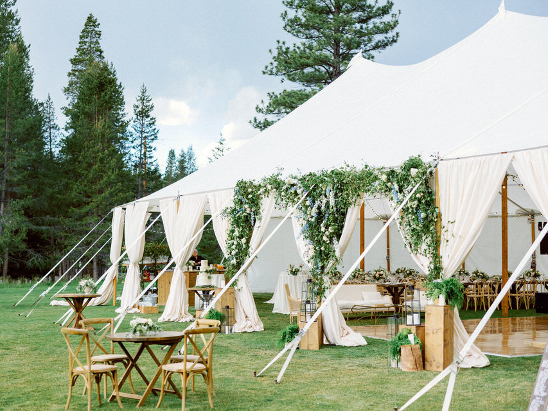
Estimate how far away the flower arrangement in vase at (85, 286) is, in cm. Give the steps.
Endpoints: (76, 286), (95, 286)
Real size ≈ 32.4 cm
Size in the image = 95 - 76 = 19 px
Focal length ≈ 620 px
Distance from the camera = focal length * real size / size in the image = 620 * 32.4 / 19 = 1057.3 cm
